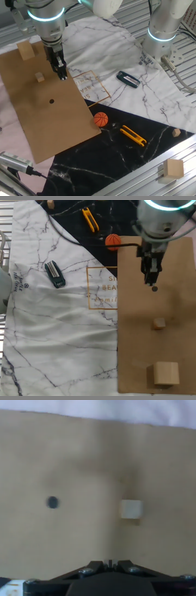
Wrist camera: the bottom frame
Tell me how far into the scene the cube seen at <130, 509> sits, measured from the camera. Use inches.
About 15.4 inches.

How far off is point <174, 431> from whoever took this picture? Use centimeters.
About 43.0 centimeters.

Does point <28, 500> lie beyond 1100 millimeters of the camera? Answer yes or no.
No.

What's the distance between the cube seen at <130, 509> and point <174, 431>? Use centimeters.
About 16.4 centimeters.

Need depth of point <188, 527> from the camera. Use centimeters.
About 41.3 centimeters.

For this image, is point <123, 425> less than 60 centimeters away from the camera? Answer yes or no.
Yes.

